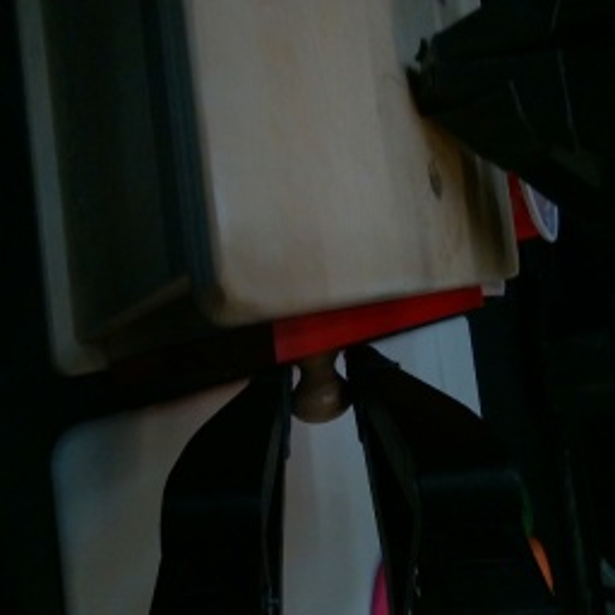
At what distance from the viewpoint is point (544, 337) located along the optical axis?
49.7 centimetres

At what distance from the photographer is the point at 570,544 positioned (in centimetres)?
52.7

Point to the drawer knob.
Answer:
[315, 399]
